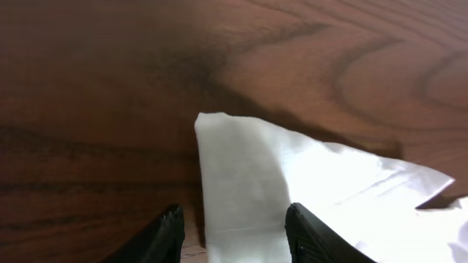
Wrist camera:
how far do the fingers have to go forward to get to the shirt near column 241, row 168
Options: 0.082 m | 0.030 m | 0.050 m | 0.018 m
0.030 m
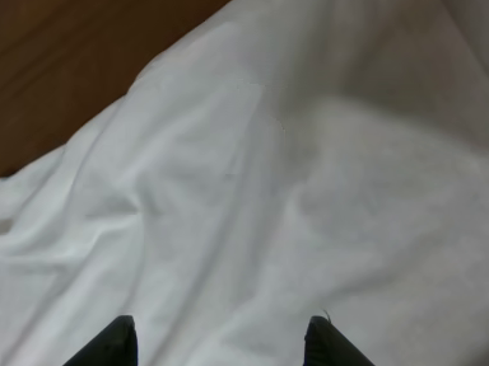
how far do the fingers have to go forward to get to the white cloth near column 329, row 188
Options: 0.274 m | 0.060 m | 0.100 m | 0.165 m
0.100 m
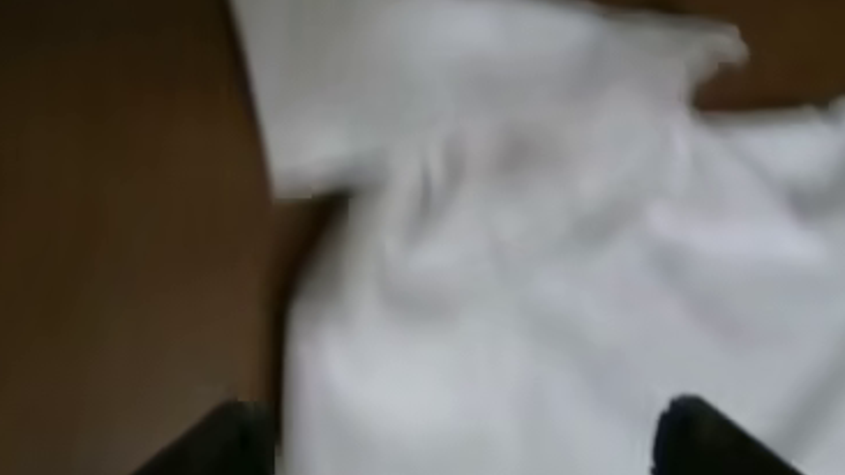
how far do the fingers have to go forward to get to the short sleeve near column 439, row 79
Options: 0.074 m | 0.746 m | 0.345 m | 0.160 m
0.160 m
